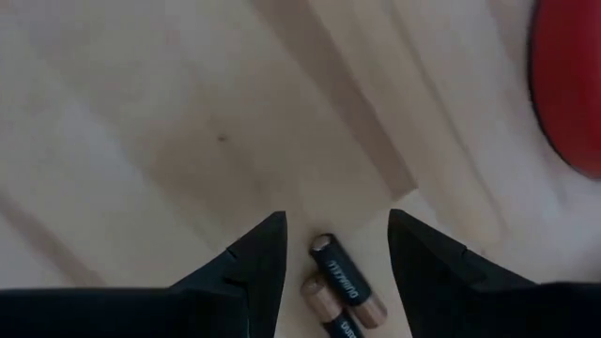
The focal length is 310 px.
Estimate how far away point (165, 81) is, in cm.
11.3
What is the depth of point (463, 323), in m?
0.060
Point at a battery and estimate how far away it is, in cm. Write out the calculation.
Position in the image: (343, 276)
Edge pixels: (334, 291), (359, 273)
Apparent size = √((359 − 334)² + (291 − 273)²) = 31 px
Physical size ≈ 1.4 cm
Depth = focal length × physical size ÷ apparent size = 310 × 1.4 ÷ 31 = 14.0 cm
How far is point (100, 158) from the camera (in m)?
0.116
